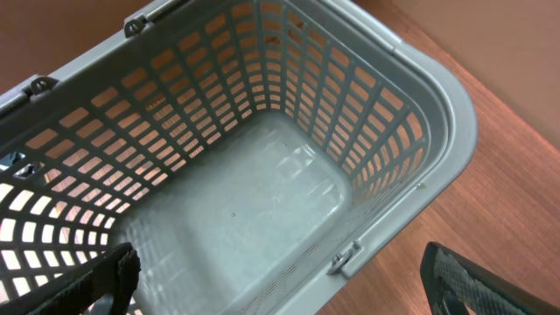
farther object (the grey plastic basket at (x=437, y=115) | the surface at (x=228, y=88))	The surface at (x=228, y=88)
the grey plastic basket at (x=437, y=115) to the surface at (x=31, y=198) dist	42 centimetres
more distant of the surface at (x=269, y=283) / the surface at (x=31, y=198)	The surface at (x=269, y=283)
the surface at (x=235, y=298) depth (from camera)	41 centimetres
